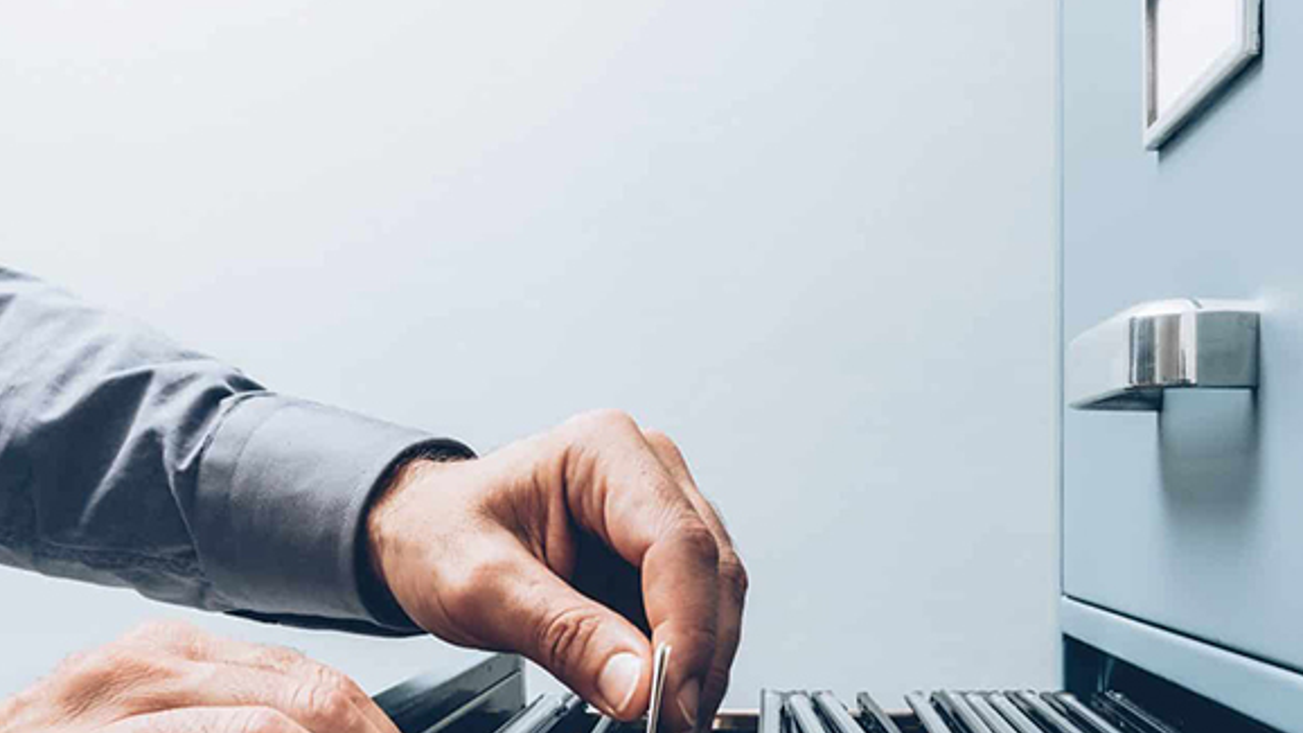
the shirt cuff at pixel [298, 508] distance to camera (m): 0.658
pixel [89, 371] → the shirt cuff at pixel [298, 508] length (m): 0.132
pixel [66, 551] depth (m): 0.747
